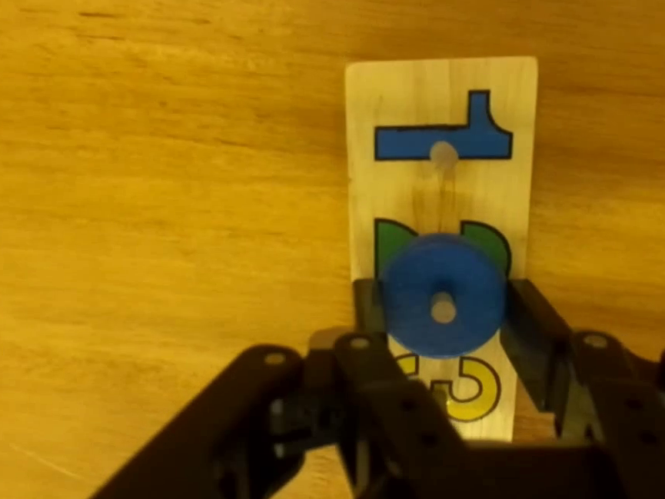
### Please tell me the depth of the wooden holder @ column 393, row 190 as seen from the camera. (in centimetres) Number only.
17.7

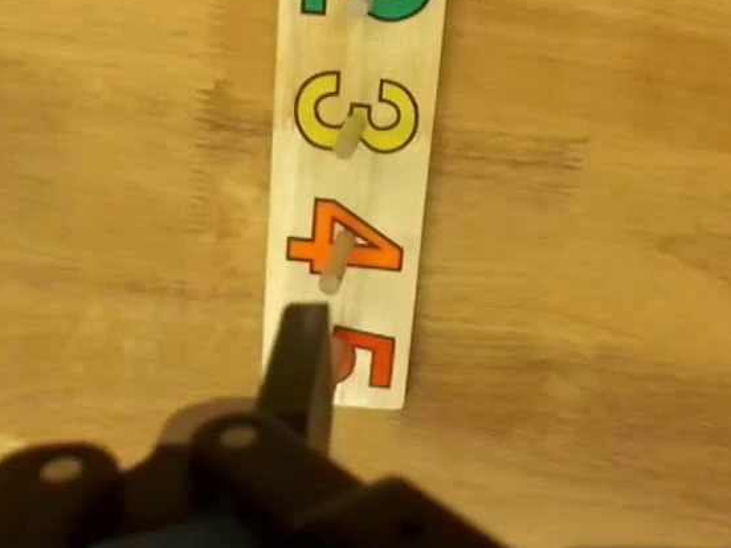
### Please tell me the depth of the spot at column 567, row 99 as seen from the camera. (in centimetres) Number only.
32.7

